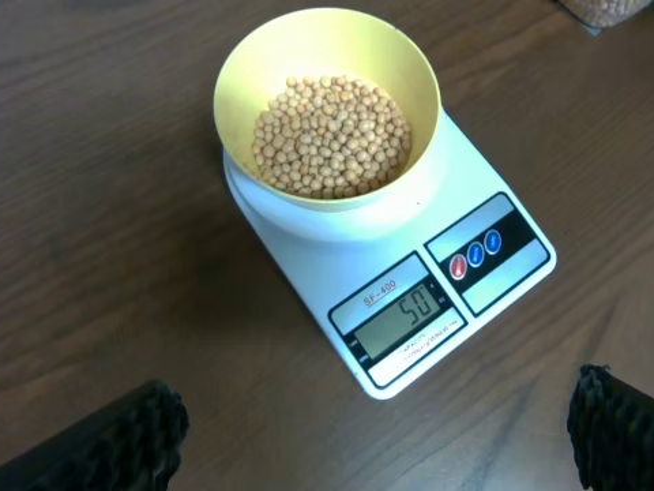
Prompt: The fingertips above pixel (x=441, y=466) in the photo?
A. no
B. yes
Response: B

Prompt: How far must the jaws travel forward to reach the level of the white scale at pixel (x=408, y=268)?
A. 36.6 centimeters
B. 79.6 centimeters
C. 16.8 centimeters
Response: C

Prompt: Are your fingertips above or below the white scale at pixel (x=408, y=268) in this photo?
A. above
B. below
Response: B

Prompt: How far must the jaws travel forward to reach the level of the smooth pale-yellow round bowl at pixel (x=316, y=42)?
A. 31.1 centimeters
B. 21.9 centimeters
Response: B

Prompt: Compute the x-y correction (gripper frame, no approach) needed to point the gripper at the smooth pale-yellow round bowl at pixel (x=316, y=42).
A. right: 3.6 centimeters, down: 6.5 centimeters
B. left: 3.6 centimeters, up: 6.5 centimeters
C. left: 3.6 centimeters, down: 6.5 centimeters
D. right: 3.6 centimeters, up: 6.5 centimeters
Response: B

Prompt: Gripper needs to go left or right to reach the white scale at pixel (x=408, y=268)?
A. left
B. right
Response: B

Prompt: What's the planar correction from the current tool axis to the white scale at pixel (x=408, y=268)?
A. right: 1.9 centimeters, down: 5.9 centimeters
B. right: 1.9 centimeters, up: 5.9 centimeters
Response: A

